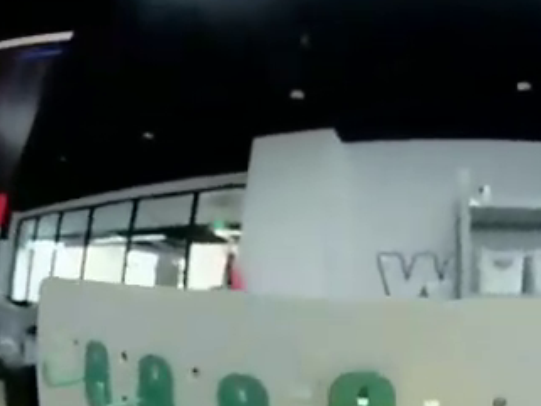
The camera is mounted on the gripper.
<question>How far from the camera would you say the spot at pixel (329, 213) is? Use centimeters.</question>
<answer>Roughly 268cm from the viewpoint.</answer>
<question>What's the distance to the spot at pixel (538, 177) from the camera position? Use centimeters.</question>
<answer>That's 216cm.</answer>
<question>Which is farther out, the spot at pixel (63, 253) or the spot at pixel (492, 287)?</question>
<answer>That would be the spot at pixel (63, 253).</answer>
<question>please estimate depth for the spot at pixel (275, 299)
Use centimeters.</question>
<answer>14cm or so.</answer>
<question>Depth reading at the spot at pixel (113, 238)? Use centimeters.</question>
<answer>Depth: 446cm.</answer>
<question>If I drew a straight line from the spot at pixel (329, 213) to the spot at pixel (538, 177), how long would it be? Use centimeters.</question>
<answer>About 167cm, straight-line.</answer>
